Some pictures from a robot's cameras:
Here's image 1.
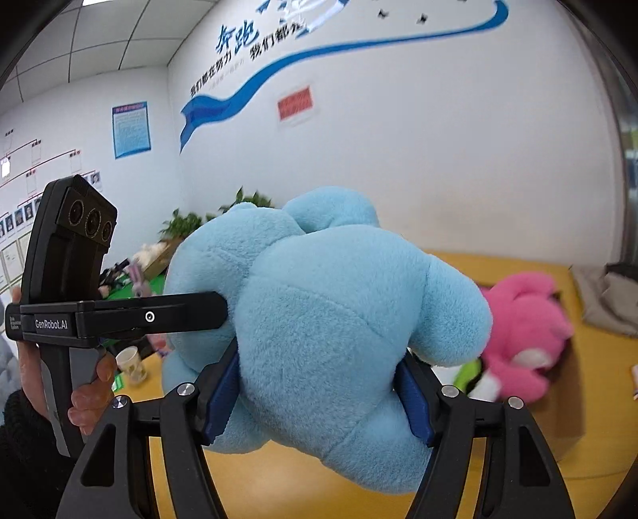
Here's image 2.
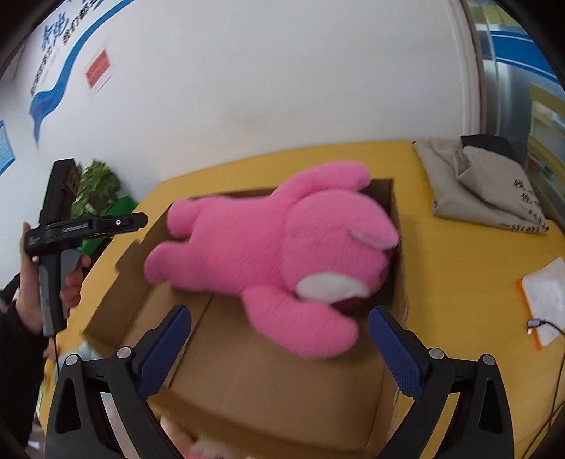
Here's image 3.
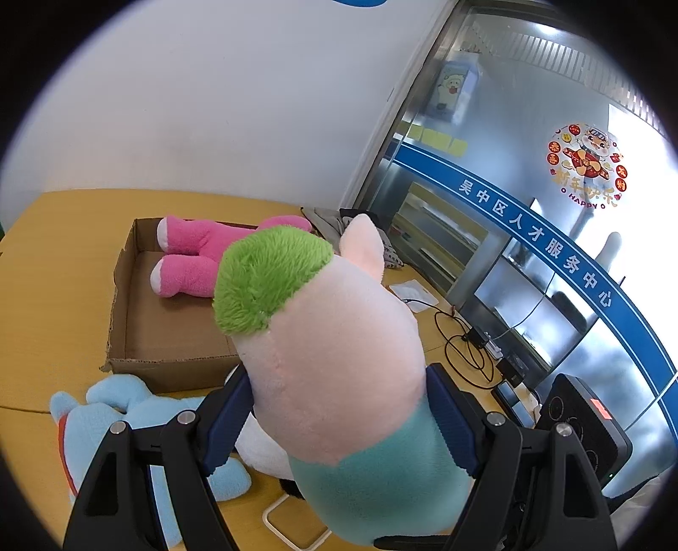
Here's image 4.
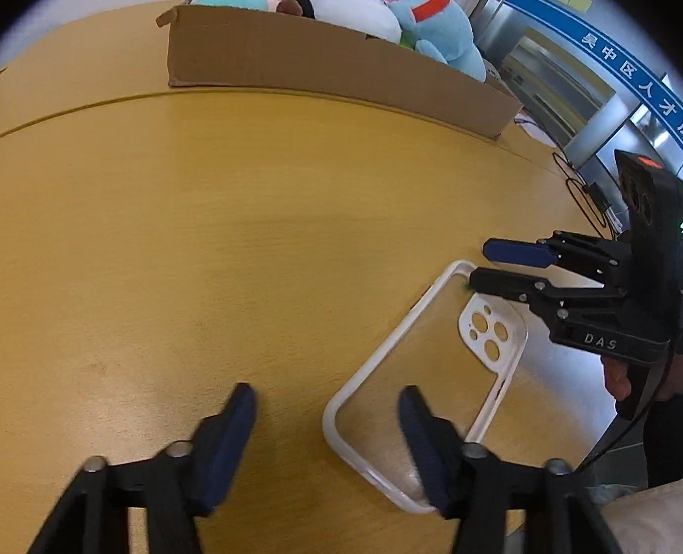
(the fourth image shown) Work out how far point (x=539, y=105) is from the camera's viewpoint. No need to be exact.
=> The picture puts point (x=539, y=105) at a depth of 71 centimetres.
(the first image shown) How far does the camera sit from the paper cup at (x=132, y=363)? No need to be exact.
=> The paper cup at (x=132, y=363) lies at roughly 43 centimetres from the camera.
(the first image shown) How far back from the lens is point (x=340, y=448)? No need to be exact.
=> From the look of it, point (x=340, y=448) is 8 centimetres from the camera.
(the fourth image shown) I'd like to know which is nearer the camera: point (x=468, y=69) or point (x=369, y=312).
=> Looking at point (x=468, y=69) and point (x=369, y=312), the camera sits closer to point (x=369, y=312).
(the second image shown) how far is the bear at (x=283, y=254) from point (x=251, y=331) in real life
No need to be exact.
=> From point (x=251, y=331) to the bear at (x=283, y=254) it is 11 centimetres.
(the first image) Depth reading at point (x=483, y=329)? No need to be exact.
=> The distance between the lens and point (x=483, y=329) is 9 centimetres.
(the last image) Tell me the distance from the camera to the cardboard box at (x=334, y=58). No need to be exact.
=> The cardboard box at (x=334, y=58) appears at a camera distance of 24 centimetres.
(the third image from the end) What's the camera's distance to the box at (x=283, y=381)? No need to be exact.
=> The estimated depth of the box at (x=283, y=381) from the camera is 20 centimetres.
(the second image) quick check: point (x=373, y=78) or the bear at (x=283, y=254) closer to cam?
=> Of point (x=373, y=78) and the bear at (x=283, y=254), the shallower in depth is the bear at (x=283, y=254).
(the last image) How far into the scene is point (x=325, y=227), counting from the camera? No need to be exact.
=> Relative to the camera, point (x=325, y=227) sits at a depth of 19 centimetres.
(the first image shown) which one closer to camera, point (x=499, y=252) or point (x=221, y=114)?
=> Looking at point (x=499, y=252) and point (x=221, y=114), the camera sits closer to point (x=499, y=252).
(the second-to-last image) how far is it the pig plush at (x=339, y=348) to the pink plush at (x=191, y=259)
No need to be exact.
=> The estimated distance from the pink plush at (x=191, y=259) to the pig plush at (x=339, y=348) is 37 centimetres.
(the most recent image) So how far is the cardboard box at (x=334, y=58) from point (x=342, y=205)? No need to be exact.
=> From the cardboard box at (x=334, y=58) to point (x=342, y=205) it is 17 centimetres.
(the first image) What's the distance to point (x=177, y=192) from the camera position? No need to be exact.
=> Point (x=177, y=192) appears at a camera distance of 196 centimetres.
